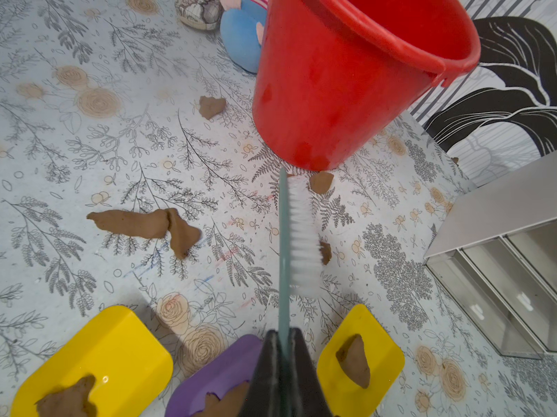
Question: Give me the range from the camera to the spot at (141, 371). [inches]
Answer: Roughly 6.9 in

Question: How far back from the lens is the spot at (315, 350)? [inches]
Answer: Roughly 9.3 in

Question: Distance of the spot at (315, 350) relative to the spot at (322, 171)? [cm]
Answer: Roughly 20.1 cm

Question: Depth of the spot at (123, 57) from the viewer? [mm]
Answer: Roughly 291 mm

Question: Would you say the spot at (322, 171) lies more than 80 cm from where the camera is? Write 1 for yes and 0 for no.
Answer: 0

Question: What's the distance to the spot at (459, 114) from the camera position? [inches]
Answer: Roughly 18.0 in

